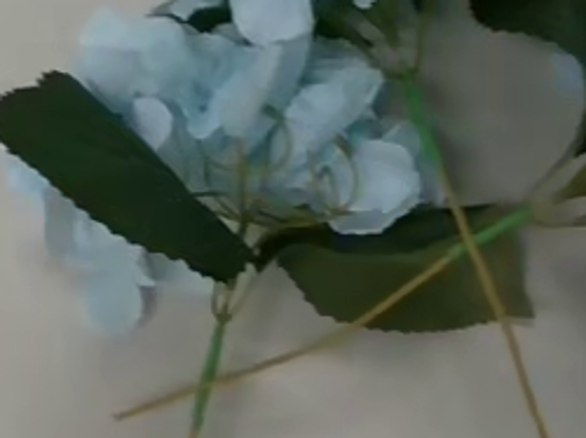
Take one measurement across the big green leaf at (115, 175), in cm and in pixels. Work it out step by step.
Physical size ≈ 9.3 cm
Opposite edges: (13, 91), (235, 275)
Size in pixels = √((235 − 13)² + (275 − 91)²) = 288 px
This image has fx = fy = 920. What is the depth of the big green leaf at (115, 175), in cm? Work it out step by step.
Distance = focal length × physical size / size in pixels = 920 × 9.3 / 288 = 29.7 cm
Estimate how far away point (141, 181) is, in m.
0.294
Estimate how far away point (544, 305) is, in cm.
35.8
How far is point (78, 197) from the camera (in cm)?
27.2
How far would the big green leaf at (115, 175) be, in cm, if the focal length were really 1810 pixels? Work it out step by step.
Distance = focal length × physical size / size in pixels = 1810 × 9.3 / 288 = 58.4 cm
